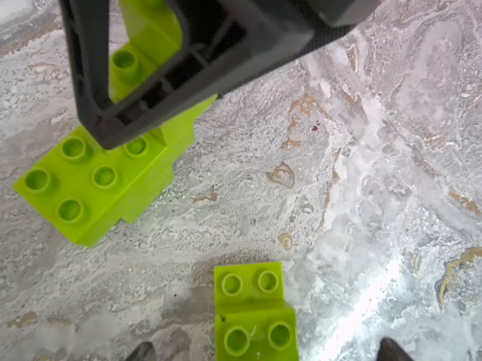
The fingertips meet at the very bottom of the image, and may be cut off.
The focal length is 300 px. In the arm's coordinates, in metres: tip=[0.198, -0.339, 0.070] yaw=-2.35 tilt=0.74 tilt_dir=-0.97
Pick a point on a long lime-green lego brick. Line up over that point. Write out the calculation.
Long lime-green lego brick: pixel (254, 319)
Spot straight below the gripper: (259, 339)
Error right in the picture: about -0.002 m
Error up in the picture: about 0.006 m
Picture right, in the arm's axes = (cos(yaw), sin(yaw)) = (cos(-2.35), sin(-2.35)) = (-0.703, -0.711)
Picture up, in the arm's axes = (-sin(yaw), cos(yaw)) = (0.711, -0.703)
Move = error right * picture right + error up * picture up = -0.002 * (-0.703, -0.711) + 0.006 * (0.711, -0.703) = (0.006, -0.003) m
Target = tip + move = (0.198, -0.339) + (0.006, -0.003) = (0.204, -0.342) m
Length of the move = sqrt(0.006^2 + (-0.003)^2) = 0.007 m
Already lined up (within 0.02 m)? 0.007 < 0.02, so yes
